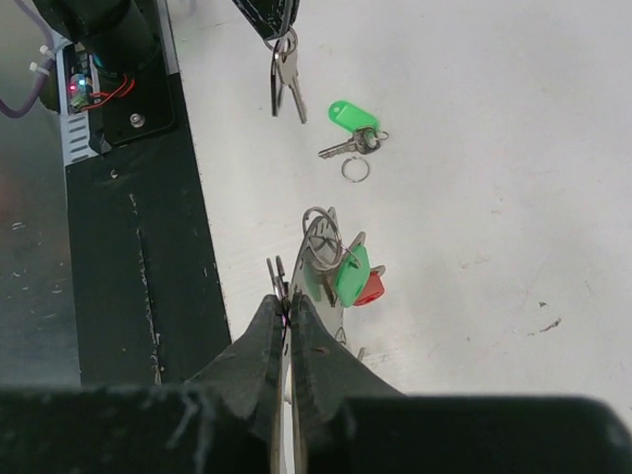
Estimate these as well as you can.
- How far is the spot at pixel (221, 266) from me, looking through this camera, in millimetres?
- I'd say 390mm.
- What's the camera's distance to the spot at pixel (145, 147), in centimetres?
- 43.7cm.
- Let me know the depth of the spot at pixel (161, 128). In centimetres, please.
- Roughly 43.5cm.
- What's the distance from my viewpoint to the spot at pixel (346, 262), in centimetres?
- Close to 19.2cm.
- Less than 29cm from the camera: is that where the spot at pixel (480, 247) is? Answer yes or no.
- no
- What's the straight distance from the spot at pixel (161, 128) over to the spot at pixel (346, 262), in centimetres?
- My estimate is 31.0cm.
